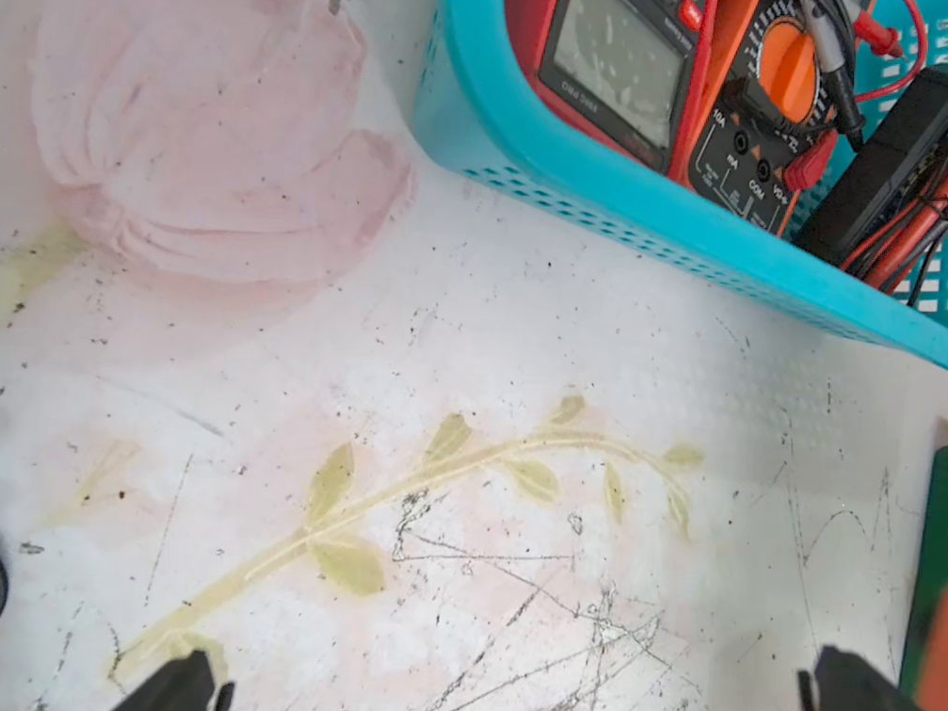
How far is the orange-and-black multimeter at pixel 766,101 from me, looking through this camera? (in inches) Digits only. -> 10.3
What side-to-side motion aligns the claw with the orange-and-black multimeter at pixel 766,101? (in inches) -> 4.1 right
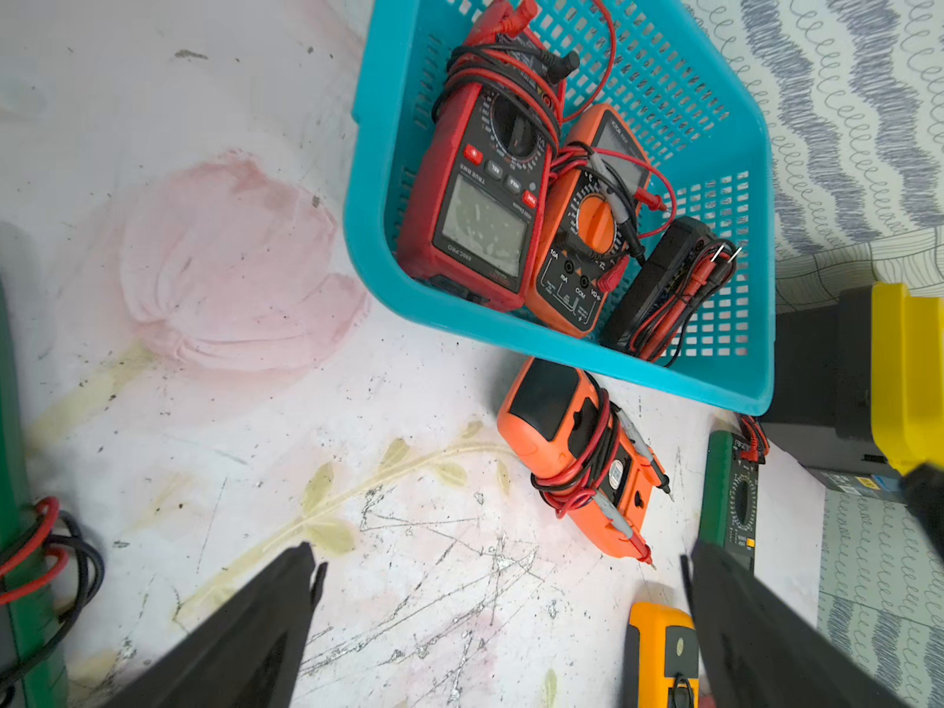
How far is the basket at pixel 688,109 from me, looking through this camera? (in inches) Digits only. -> 14.0
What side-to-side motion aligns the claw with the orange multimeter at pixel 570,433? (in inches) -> 1.8 right
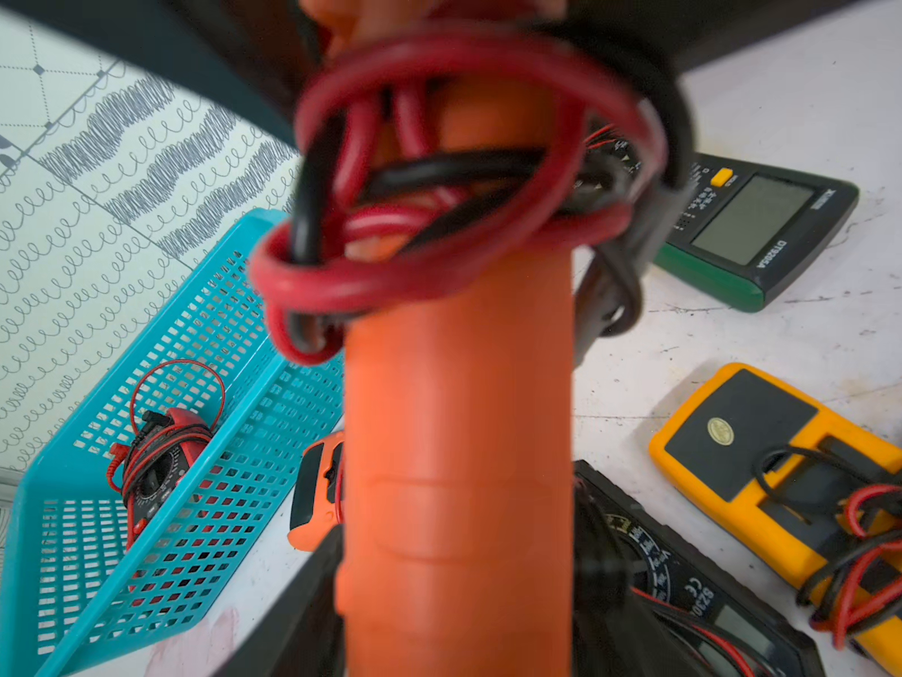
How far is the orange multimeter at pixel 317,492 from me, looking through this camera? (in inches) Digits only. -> 10.5
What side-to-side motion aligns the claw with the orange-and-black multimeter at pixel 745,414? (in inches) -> 5.4 right
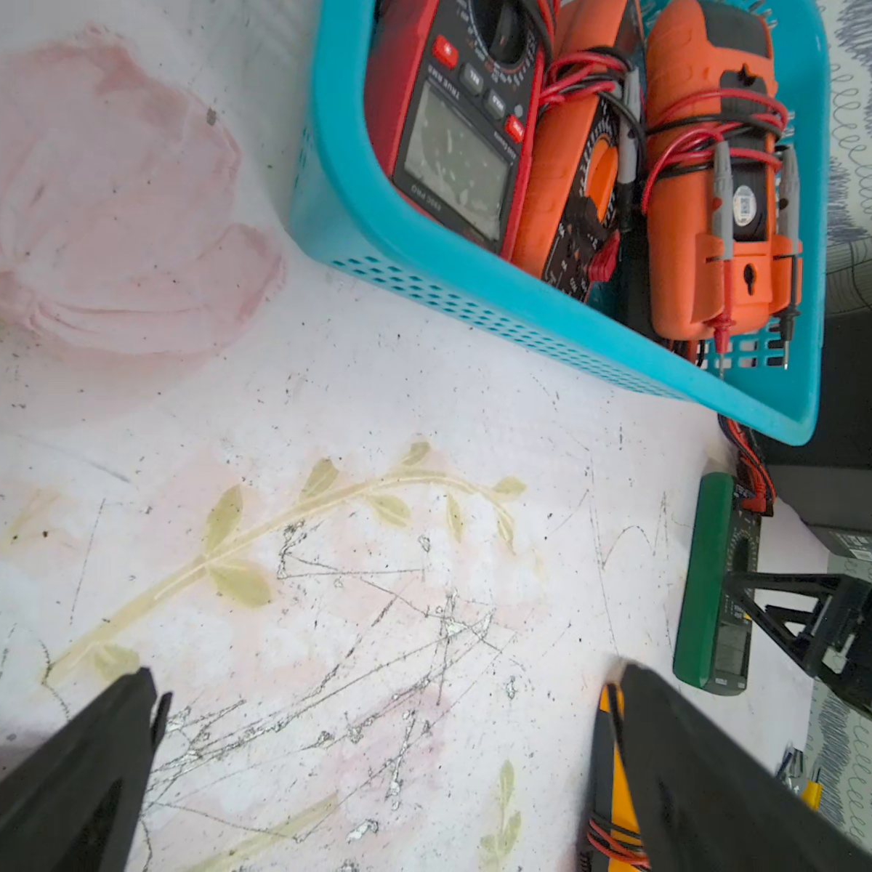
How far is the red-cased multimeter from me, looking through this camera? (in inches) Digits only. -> 7.7
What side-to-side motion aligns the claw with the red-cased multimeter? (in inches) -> 1.1 right
